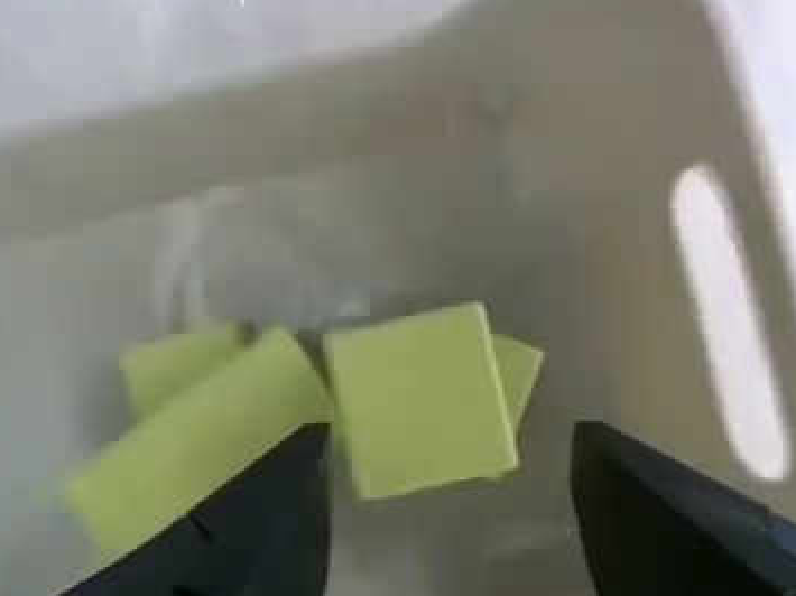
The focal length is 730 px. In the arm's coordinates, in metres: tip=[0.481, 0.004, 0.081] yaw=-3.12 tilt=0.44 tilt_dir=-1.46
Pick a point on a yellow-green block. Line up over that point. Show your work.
Yellow-green block: pixel (258, 397)
Where the gripper would land: (461, 444)
Error right in the picture ≈ -0.044 m
Error up in the picture ≈ 0.009 m
Picture right, in the arm's axes = (cos(yaw), sin(yaw)) = (cos(-3.12), sin(-3.12)) = (-1.000, -0.022)
Picture up, in the arm's axes = (-sin(yaw), cos(yaw)) = (0.022, -1.000)
Move = error right × picture right + error up × picture up = -0.044 × (-1.000, -0.022) + 0.009 × (0.022, -1.000) = (0.044, -0.008) m
Target = tip + move = (0.481, 0.004) + (0.044, -0.008) = (0.525, -0.004) m
Length of the move = √(0.044² + (-0.008)²) = 0.045 m
Already lined up (within 0.02 m)? 0.045 ≥ 0.02, so no
